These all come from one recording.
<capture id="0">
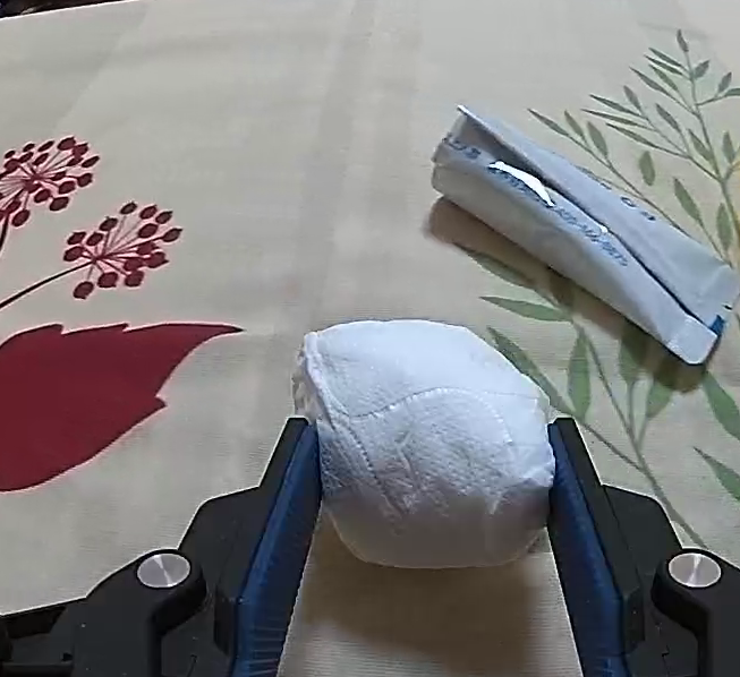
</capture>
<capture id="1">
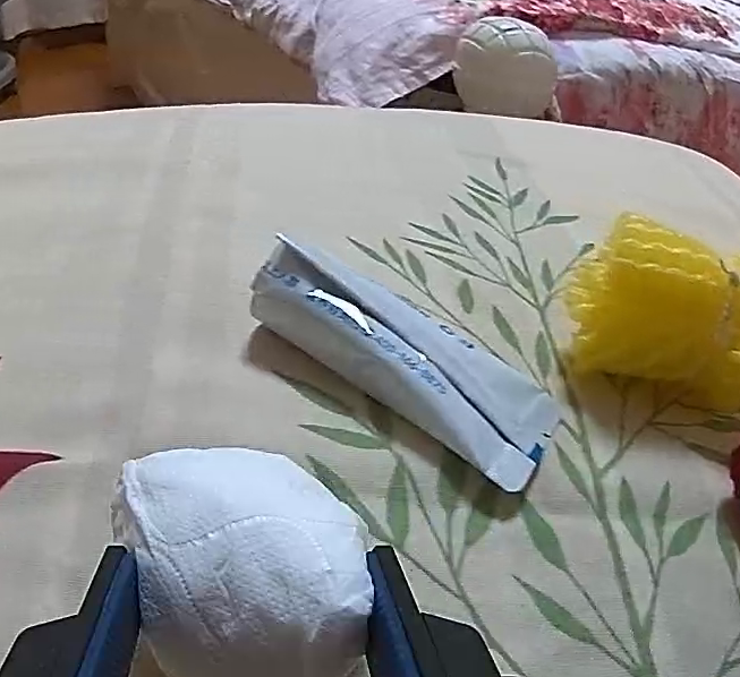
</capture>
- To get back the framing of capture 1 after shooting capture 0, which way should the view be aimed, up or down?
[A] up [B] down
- [A] up
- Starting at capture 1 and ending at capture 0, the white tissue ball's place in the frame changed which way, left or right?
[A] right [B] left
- [A] right
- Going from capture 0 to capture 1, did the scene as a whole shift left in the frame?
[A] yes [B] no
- [A] yes
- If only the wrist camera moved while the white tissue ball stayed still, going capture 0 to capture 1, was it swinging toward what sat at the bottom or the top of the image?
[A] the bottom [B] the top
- [B] the top
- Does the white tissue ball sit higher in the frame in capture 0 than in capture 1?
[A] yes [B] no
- [A] yes
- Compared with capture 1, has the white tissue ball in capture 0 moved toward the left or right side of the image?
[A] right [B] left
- [A] right
